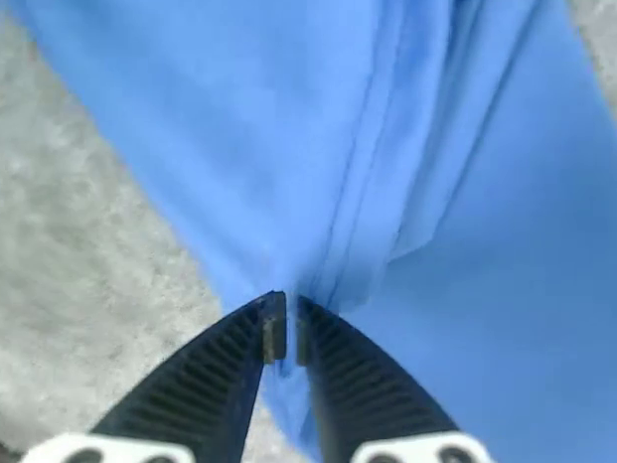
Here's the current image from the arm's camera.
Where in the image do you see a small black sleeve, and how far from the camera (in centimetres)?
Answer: Not visible
Say how far the point at <183, 165> is from the point at <386, 54>. (in centimetres) Round it.
Answer: 6
Give the pixel coordinates of the blue shirt.
Answer: <466, 193>
